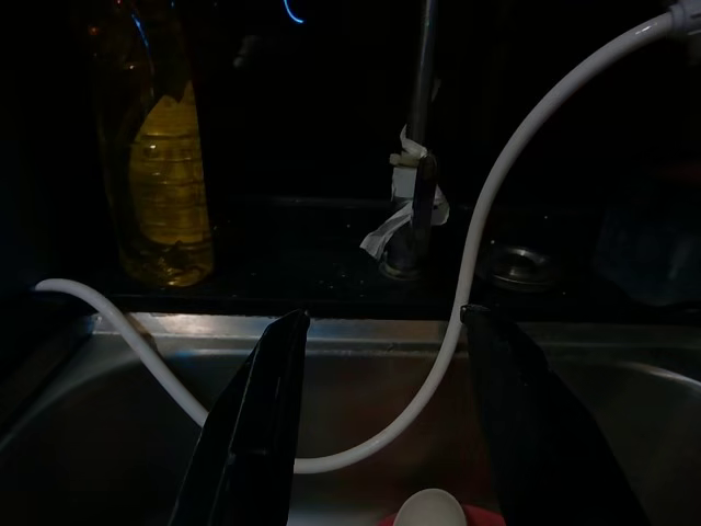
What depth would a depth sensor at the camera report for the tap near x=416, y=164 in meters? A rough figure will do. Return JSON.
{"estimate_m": 0.33}
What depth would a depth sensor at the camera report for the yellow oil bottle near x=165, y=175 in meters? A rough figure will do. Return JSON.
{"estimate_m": 0.33}
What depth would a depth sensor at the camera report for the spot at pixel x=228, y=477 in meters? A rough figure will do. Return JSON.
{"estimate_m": 0.06}
